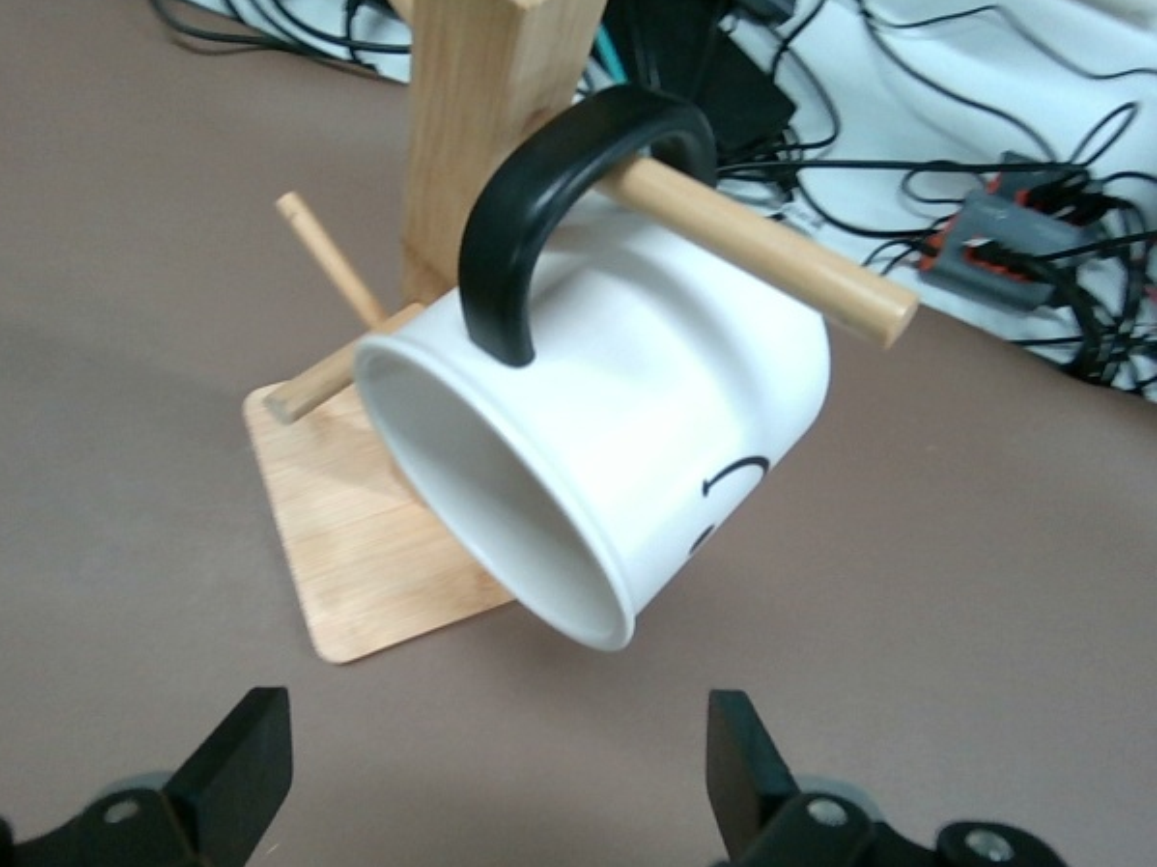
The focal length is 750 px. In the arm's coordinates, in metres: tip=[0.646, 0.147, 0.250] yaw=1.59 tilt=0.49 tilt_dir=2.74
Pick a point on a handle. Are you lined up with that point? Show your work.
Handle: at (619, 122)
Spot straight below the gripper: (430, 732)
Error right in the image ≈ 0.010 m
Error up in the image ≈ 0.101 m
Image right, in the arm's axes = (cos(yaw), sin(yaw)) = (cos(1.59), sin(1.59)) = (-0.019, 1.000)
Image up, in the arm's axes = (-sin(yaw), cos(yaw)) = (-1.000, -0.019)
Move = error right * image right + error up * image up = 0.010 * (-0.019, 1.000) + 0.101 * (-1.000, -0.019) = (-0.101, 0.008) m
New position = tip + move = (0.646, 0.147) + (-0.101, 0.008) = (0.545, 0.155) m
Distance to move = sqrt((-0.101)^2 + 0.008^2) = 0.101 m
Lined up (within 0.02 m)? 0.101 >= 0.02, so no
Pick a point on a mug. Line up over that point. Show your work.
Mug: at (584, 408)
Spot straight below the gripper: (430, 732)
Error right in the image ≈ 0.011 m
Error up in the image ≈ 0.061 m
Image right, in the arm's axes = (cos(yaw), sin(yaw)) = (cos(1.59), sin(1.59)) = (-0.019, 1.000)
Image up, in the arm's axes = (-sin(yaw), cos(yaw)) = (-1.000, -0.019)
Move = error right * image right + error up * image up = 0.011 * (-0.019, 1.000) + 0.061 * (-1.000, -0.019) = (-0.061, 0.010) m
New position = tip + move = (0.646, 0.147) + (-0.061, 0.010) = (0.585, 0.157) m
Distance to move = sqrt((-0.061)^2 + 0.010^2) = 0.062 m
Already lined up (within 0.02 m)? 0.062 >= 0.02, so no
